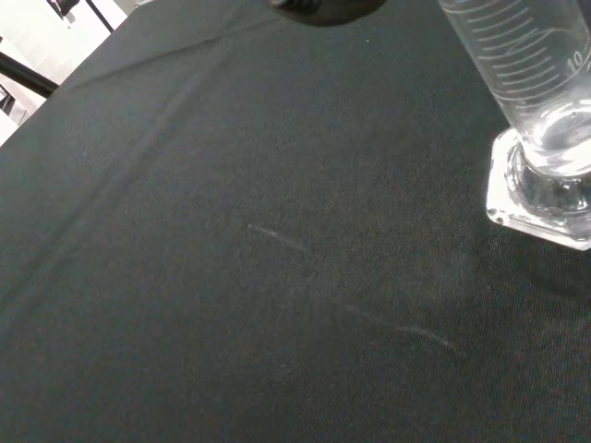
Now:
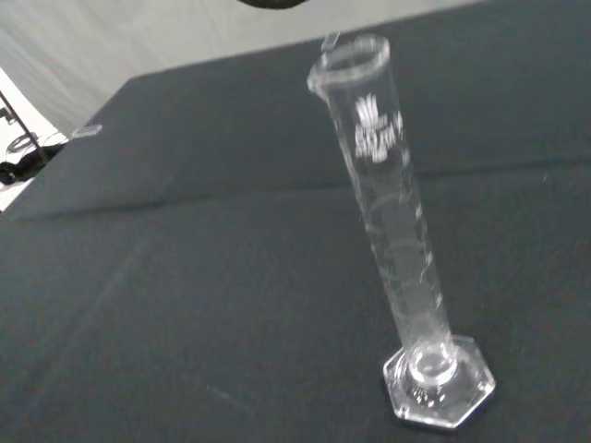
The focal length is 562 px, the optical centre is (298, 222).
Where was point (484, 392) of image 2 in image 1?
out of view
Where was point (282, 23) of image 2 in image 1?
out of view
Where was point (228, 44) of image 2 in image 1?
out of view
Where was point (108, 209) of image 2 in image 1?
[160, 58]
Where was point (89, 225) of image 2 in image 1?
[138, 78]
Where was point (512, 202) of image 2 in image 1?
out of view
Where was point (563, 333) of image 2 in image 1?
out of view
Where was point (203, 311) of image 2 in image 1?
[253, 141]
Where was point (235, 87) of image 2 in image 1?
out of view
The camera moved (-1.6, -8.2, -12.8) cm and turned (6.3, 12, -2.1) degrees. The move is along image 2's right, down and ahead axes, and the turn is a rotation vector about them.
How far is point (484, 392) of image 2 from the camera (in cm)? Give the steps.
Same point in image 1: out of view, so can't triangulate
Estimated depth ≈ 30.8 cm
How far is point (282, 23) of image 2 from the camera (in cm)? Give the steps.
Same point in image 1: out of view, so can't triangulate
Estimated depth ≈ 98.2 cm
